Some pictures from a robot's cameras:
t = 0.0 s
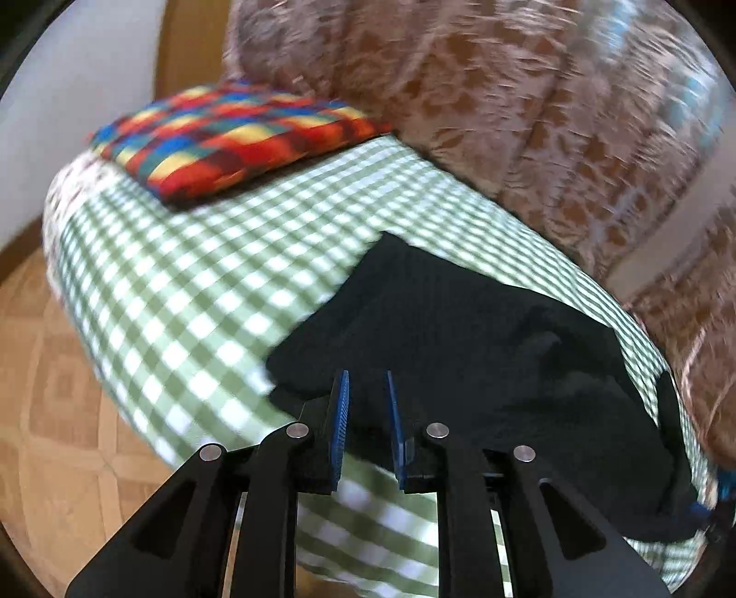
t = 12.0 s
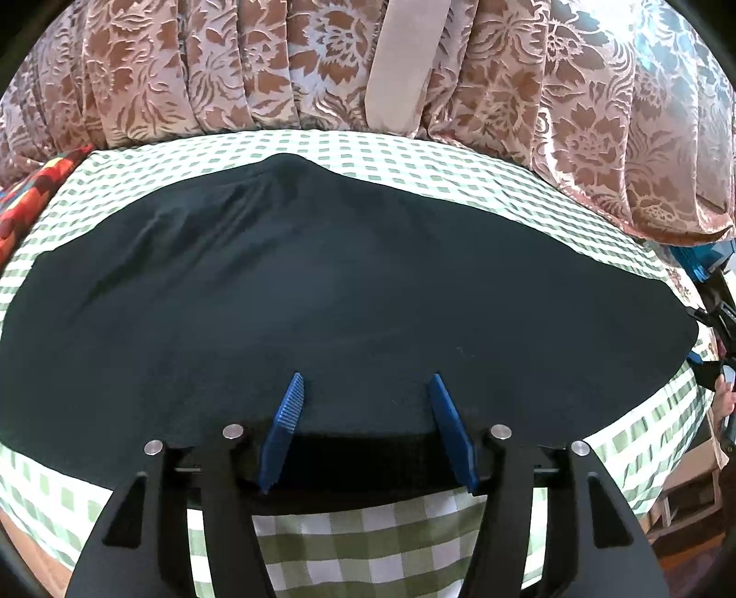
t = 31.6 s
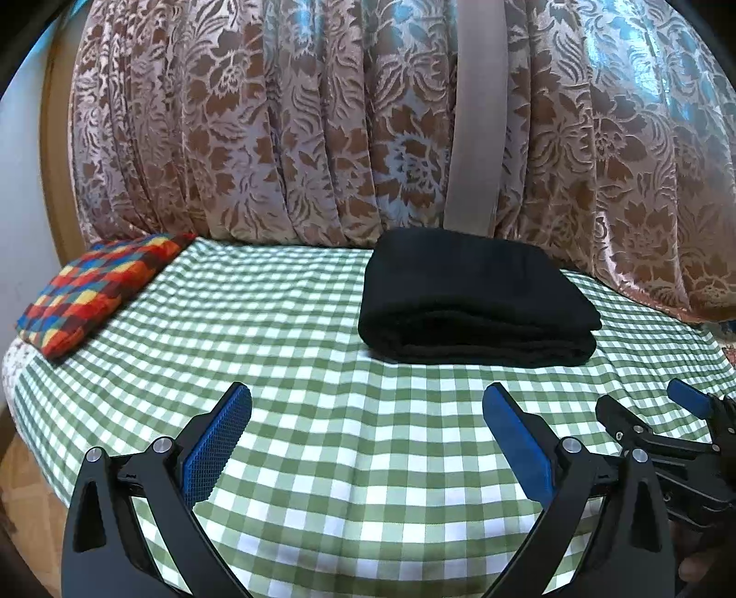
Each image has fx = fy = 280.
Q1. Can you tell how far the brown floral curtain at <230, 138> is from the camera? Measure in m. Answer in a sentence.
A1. By my estimate, the brown floral curtain at <230, 138> is 0.414 m from the camera.

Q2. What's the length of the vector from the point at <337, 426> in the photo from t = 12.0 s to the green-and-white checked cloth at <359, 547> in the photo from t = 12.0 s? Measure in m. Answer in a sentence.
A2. Measured point to point, the point at <337, 426> in the photo from t = 12.0 s and the green-and-white checked cloth at <359, 547> in the photo from t = 12.0 s are 0.059 m apart.

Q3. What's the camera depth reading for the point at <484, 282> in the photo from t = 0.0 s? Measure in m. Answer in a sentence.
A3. The point at <484, 282> in the photo from t = 0.0 s sits 0.267 m from the camera.

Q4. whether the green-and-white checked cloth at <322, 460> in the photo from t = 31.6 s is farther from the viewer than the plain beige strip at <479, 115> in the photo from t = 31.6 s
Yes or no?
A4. no

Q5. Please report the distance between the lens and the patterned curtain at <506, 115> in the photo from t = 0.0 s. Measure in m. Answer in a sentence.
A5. Relative to the camera, the patterned curtain at <506, 115> in the photo from t = 0.0 s sits at a depth of 0.355 m.

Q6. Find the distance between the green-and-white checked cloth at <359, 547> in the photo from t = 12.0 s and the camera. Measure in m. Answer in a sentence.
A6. The camera is separated from the green-and-white checked cloth at <359, 547> in the photo from t = 12.0 s by 0.090 m.

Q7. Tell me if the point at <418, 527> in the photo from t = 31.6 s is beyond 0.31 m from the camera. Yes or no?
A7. no

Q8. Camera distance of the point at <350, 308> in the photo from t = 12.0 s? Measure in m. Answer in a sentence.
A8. The camera is separated from the point at <350, 308> in the photo from t = 12.0 s by 0.155 m.

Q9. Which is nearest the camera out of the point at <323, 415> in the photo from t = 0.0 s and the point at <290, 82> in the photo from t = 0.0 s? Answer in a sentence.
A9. Comparing how far the point at <323, 415> in the photo from t = 0.0 s and the point at <290, 82> in the photo from t = 0.0 s are from the camera, the nearer is the point at <323, 415> in the photo from t = 0.0 s.

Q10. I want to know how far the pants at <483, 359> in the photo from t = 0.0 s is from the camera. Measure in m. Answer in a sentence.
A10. The pants at <483, 359> in the photo from t = 0.0 s appears at a camera distance of 0.213 m.

